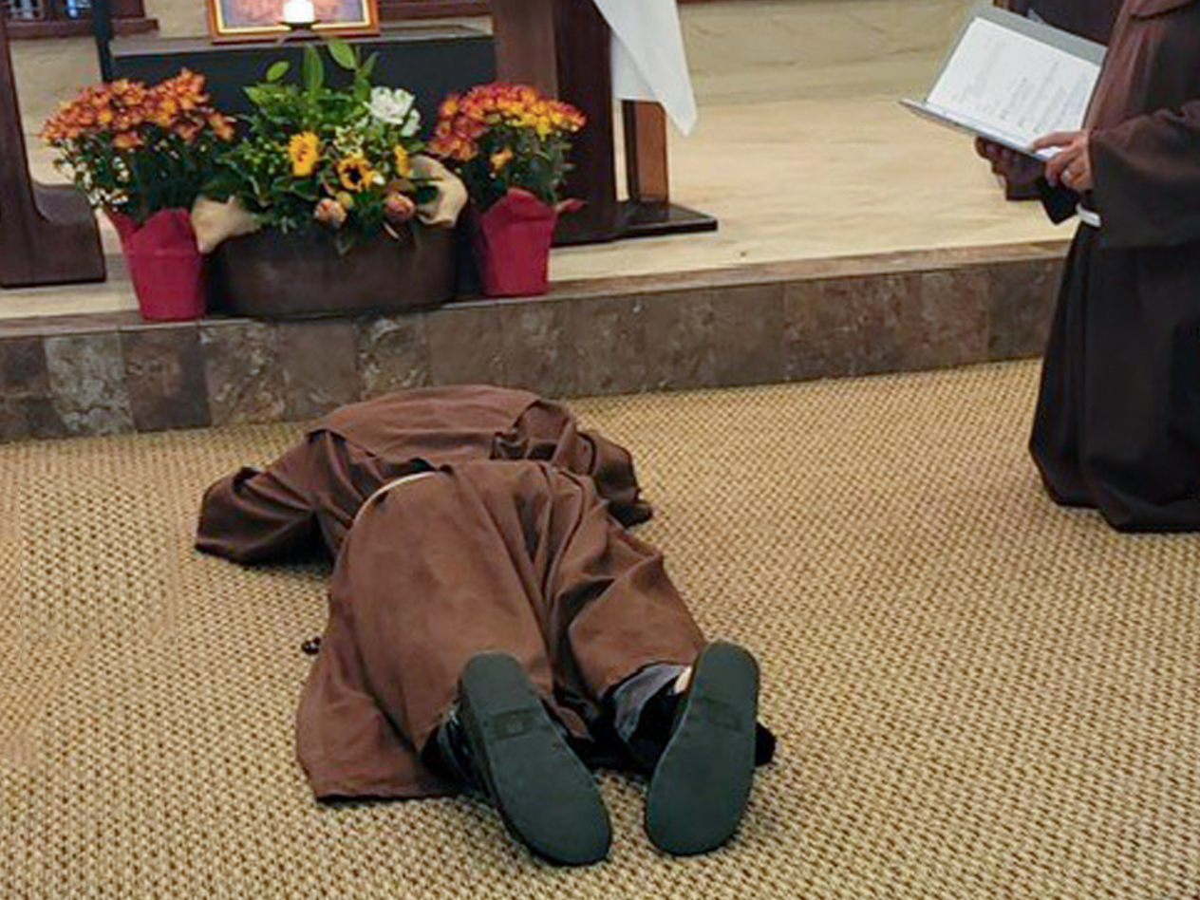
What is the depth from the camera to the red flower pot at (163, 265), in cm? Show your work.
Opposite edges: (151, 214), (187, 321)
True size across the line of sight ≈ 20.6 cm
Size in pixels = √((187 − 151)² + (321 − 214)²) = 113 px
Focal length ≈ 1910 px
Depth = focal length × true size ÷ size in pixels = 1910 × 20.6 ÷ 113 = 348.2 cm
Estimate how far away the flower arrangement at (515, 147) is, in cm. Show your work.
Opposite edges: (427, 146), (572, 146)
True size across the line of sight ≈ 27.2 cm
Size in pixels = 572 − 427 = 145 px
Depth = focal length × true size ÷ size in pixels = 1910 × 27.2 ÷ 145 = 358.3 cm
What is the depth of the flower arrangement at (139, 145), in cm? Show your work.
Opposite edges: (42, 134), (235, 134)
True size across the line of sight ≈ 34.7 cm
Size in pixels = 235 − 42 = 193 px
Depth = focal length × true size ÷ size in pixels = 1910 × 34.7 ÷ 193 = 343.4 cm
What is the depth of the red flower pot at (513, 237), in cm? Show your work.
Opposite edges: (518, 189), (518, 298)
True size across the line of sight ≈ 20.8 cm
Size in pixels = 298 − 189 = 109 px
Depth = focal length × true size ÷ size in pixels = 1910 × 20.8 ÷ 109 = 364.5 cm
